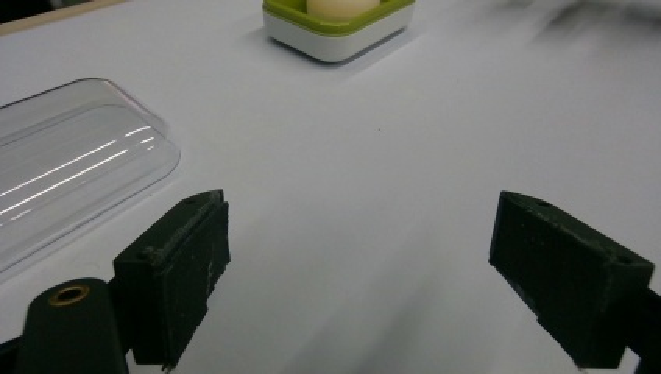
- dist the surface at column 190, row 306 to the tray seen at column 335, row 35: 24.8 cm
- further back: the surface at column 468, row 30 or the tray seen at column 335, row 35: The surface at column 468, row 30
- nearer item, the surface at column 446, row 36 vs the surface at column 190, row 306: The surface at column 190, row 306
